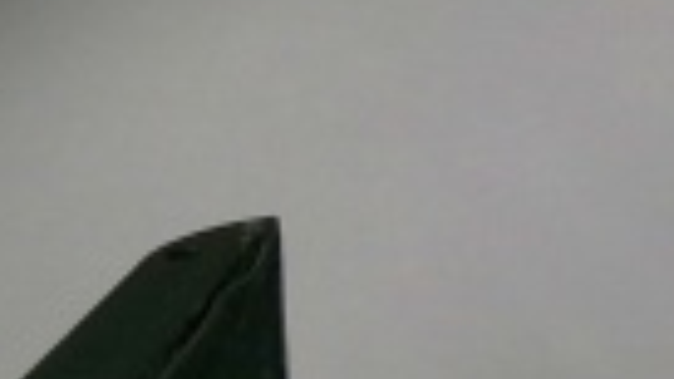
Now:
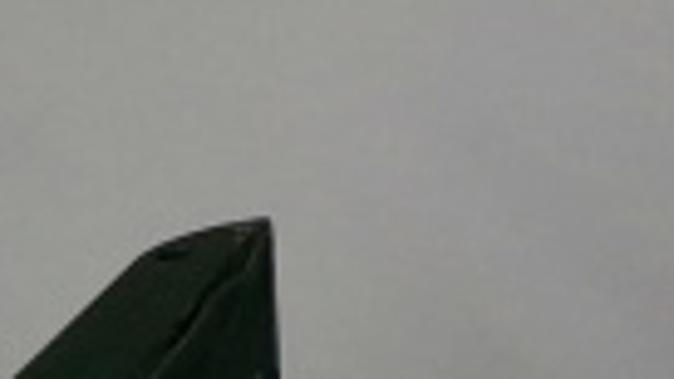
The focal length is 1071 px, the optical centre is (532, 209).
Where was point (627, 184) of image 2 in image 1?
out of view
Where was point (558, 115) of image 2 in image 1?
out of view
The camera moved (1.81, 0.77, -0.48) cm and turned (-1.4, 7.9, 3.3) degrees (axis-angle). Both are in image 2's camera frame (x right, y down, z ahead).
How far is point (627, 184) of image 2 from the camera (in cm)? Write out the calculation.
Match in image 1: out of view, so can't triangulate
Depth by eye ≈ 22.0 cm
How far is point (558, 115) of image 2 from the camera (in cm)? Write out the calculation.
Match in image 1: out of view, so can't triangulate
Depth by eye ≈ 23.3 cm
